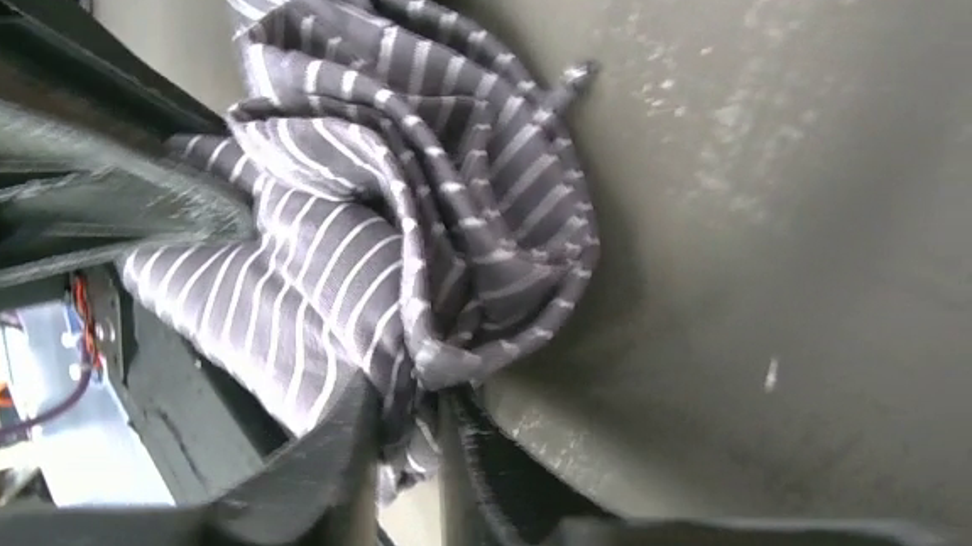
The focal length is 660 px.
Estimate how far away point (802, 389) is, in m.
0.10
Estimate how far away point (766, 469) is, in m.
0.11
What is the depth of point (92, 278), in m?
0.40
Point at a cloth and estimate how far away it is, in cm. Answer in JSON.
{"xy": [421, 252], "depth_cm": 11.1}
